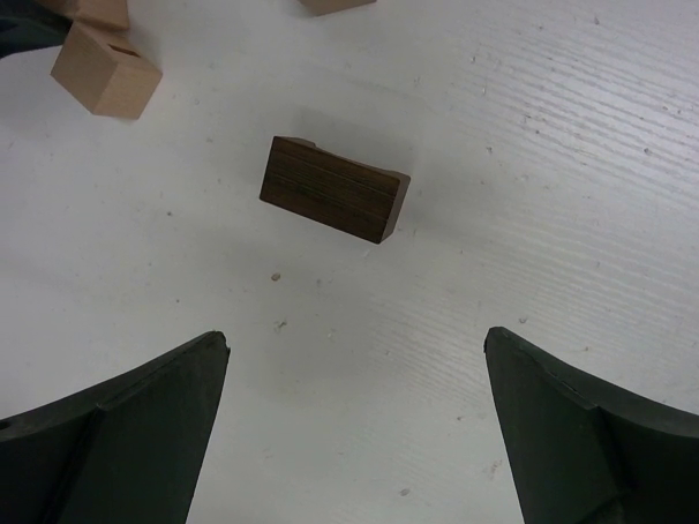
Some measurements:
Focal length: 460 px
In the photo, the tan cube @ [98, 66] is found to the left of the gripper.
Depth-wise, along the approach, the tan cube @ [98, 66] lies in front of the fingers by 12.8 centimeters.
